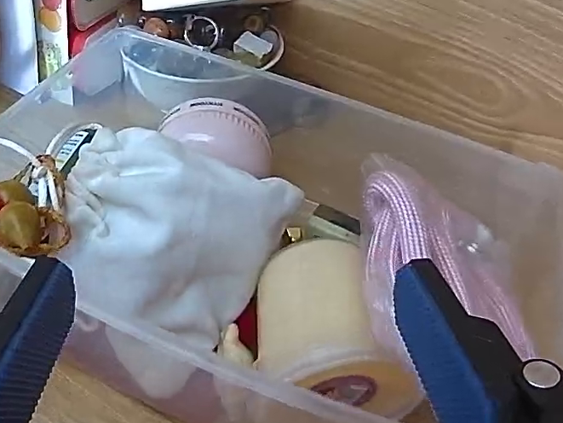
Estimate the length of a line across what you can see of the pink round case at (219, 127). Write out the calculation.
Real size ≈ 5.2 cm
Opposite edges: (176, 107), (271, 152)
Size in pixels = √((271 - 176)² + (152 - 107)²) = 105 px
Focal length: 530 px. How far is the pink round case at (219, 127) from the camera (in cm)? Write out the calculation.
Depth = focal length · real size / size in pixels = 530 · 5.2 / 105 = 26.2 cm
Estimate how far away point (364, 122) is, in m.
0.260
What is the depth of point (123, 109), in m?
0.322
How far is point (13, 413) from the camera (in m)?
0.072
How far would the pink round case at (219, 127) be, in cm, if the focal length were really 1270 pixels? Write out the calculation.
Depth = focal length · real size / size in pixels = 1270 · 5.2 / 105 = 62.9 cm
